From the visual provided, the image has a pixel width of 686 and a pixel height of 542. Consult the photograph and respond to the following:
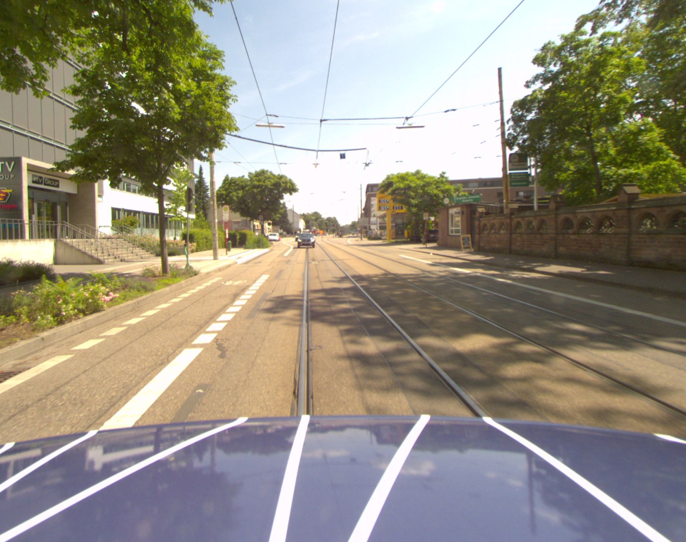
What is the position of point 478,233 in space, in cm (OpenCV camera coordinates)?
(852, -248, 2359)

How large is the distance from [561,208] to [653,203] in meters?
4.22

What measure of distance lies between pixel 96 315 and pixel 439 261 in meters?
16.5

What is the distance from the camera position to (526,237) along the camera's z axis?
18718mm

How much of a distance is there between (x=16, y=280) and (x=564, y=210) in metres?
20.9

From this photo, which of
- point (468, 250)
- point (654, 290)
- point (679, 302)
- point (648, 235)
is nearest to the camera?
point (679, 302)

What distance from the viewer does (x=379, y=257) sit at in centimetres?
2206

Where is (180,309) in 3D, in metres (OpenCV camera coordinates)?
(-3.82, 0.90, 8.03)

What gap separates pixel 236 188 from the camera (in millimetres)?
40478

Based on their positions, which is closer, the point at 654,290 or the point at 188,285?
the point at 654,290

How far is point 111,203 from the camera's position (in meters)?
28.2

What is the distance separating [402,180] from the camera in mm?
42956

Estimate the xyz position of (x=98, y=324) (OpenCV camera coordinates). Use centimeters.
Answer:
(-473, 102, 646)

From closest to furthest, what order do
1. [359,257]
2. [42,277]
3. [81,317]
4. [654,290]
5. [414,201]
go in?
[81,317]
[654,290]
[42,277]
[359,257]
[414,201]

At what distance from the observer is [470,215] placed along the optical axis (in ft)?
91.6

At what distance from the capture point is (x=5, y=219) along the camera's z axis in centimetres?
1588

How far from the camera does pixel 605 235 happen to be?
556 inches

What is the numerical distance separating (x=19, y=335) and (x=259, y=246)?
97.8 ft

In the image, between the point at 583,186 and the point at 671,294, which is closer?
the point at 671,294

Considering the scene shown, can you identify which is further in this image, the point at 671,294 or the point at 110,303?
the point at 671,294

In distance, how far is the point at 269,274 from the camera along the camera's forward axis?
47.0 ft

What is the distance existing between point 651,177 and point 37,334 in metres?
21.7

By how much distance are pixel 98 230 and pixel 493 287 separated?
951 inches
